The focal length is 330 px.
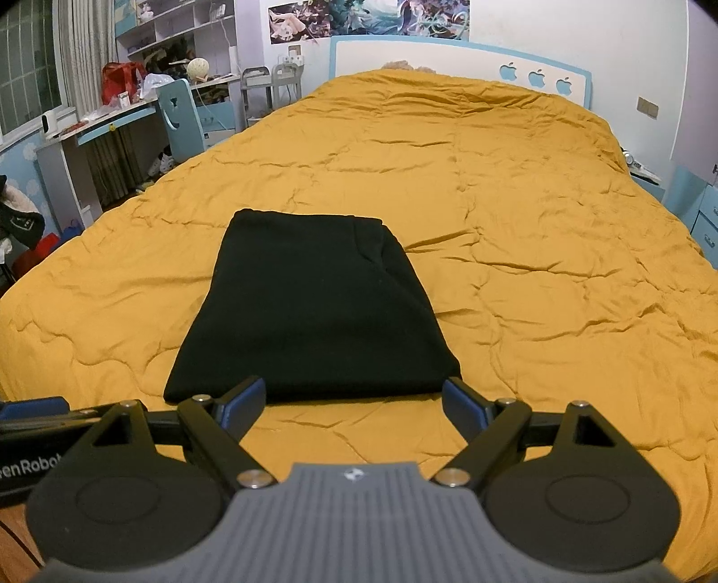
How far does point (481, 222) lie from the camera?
60.0 centimetres

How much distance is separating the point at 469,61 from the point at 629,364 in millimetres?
1946

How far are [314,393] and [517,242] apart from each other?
1.461 ft

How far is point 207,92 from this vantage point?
1.74 meters

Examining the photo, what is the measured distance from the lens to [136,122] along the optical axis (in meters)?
1.98

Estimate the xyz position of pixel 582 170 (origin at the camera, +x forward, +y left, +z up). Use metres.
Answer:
(0.948, -0.807, 0.472)

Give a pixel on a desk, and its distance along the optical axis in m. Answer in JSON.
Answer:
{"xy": [90, 135], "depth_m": 1.413}

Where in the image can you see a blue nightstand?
(705,220)

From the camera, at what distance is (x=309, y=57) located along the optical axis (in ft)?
5.90

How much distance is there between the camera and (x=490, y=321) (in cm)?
39.5

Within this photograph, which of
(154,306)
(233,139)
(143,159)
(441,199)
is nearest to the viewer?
(154,306)

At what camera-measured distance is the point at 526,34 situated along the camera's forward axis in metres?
1.30

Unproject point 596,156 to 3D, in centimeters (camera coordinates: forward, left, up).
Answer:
(112.6, -106.8, 64.8)

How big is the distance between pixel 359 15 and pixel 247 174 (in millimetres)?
1669

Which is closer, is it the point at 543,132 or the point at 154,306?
the point at 154,306

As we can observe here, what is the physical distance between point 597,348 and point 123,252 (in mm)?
765

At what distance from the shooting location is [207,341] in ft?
1.13

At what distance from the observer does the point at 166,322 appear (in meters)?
0.38
